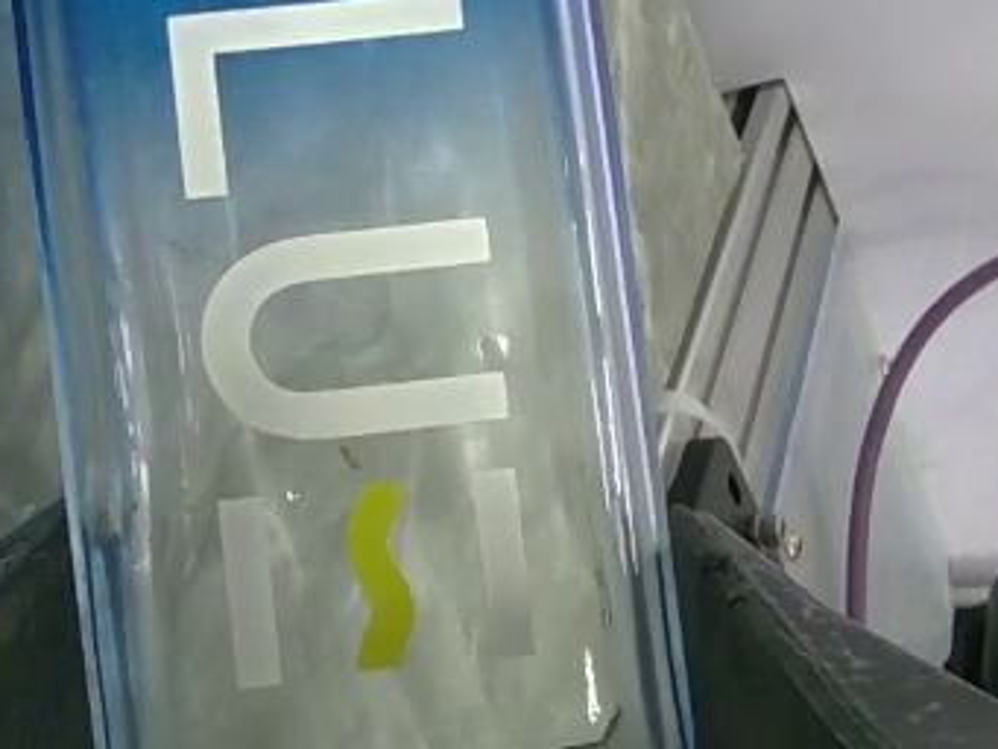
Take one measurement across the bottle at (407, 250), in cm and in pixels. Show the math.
Real span ≈ 5.6 cm
Endpoints: (48, 294), (623, 225)
Apparent span = √((623 - 48)² + (294 - 225)²) = 579 px
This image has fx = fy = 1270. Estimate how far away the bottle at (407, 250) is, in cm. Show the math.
Depth = focal length × real span / apparent span = 1270 × 5.6 / 579 = 12.3 cm
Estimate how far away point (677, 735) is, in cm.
12.1
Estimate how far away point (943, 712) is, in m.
0.086
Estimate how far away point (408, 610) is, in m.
0.118
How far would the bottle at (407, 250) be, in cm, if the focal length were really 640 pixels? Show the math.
Depth = focal length × real span / apparent span = 640 × 5.6 / 579 = 6.2 cm
